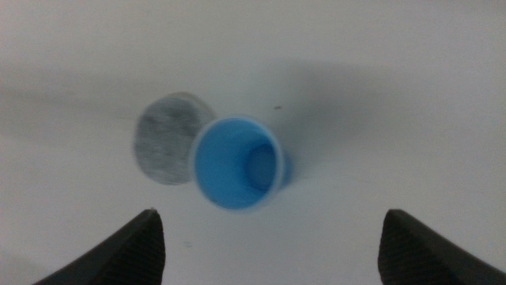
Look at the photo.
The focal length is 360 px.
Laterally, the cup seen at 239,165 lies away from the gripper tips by 17 millimetres left.
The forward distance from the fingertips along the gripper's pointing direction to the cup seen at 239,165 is 189 millimetres.
